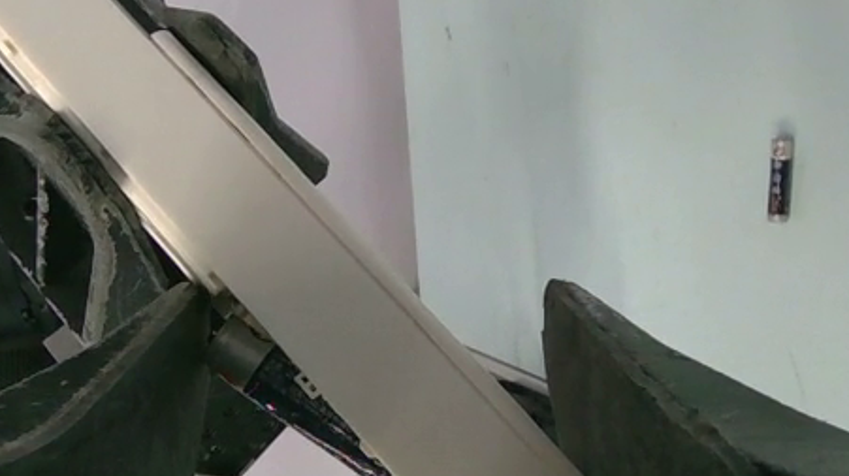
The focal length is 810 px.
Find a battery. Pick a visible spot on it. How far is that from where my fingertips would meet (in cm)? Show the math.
Where the fingertips would meet: pixel (380, 299), depth: about 14.9 cm
Battery: pixel (778, 207), depth: about 41.1 cm
Ahead = object depth - fingertip depth = 41.1 - 14.9 = 26.2 cm
Right of the fingertips: about 20.2 cm
Down from the fingertips: about -1.6 cm
Distance = sqrt(ahead^2 + right^2 + down^2) = sqrt(26.2^2 + 20.2^2 + (-1.6)^2) = 33.1 cm
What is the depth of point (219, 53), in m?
0.134
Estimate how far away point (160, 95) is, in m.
0.130
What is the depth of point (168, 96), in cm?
12.9
